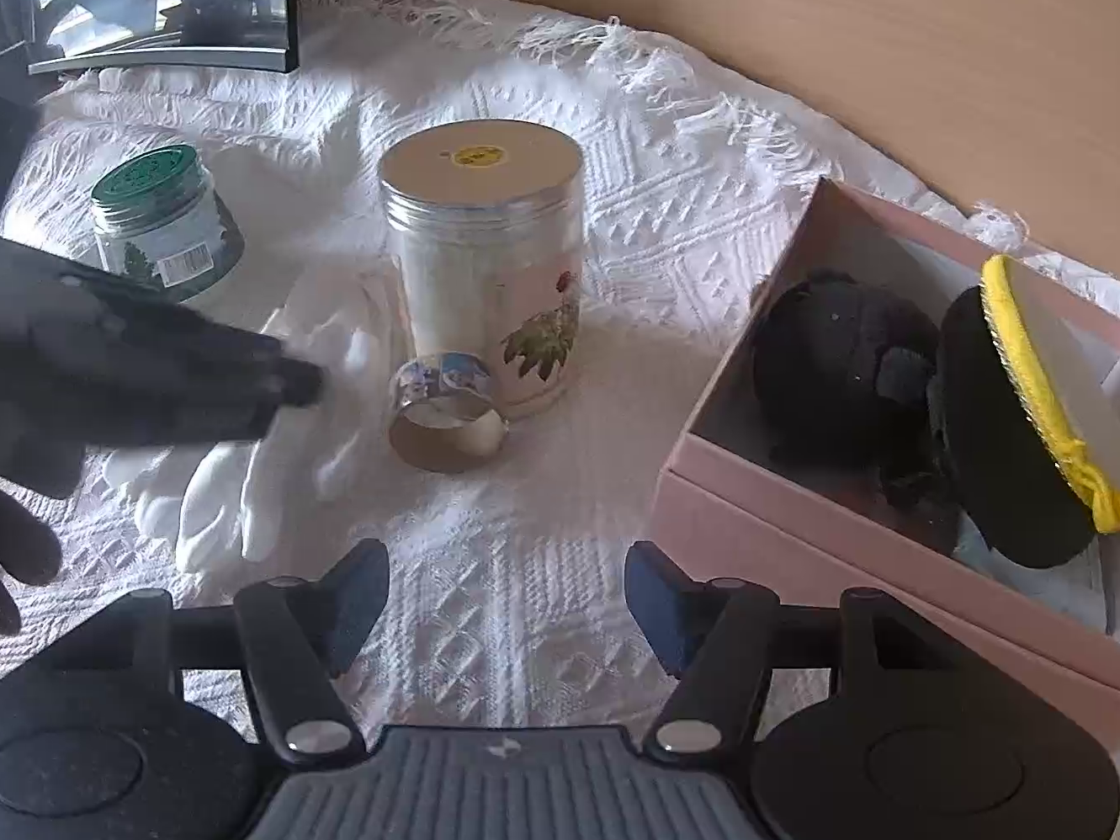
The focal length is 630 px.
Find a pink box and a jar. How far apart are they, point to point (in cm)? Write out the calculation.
Pink box: at (728, 518), depth ≈ 16.6 cm
Jar: at (485, 202), depth ≈ 18.9 cm
Offset across the image ≈ 11.7 cm
Depth offset = 18.9 - 16.6 = 2.3 cm
Total distance = √(offset across the image² + depth offset²) = √(11.7² + 2.3²) = 11.9 cm
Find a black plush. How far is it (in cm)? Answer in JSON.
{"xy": [844, 354], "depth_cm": 18.9}
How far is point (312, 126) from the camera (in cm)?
41.7
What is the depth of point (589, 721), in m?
0.17
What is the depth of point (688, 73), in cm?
29.9
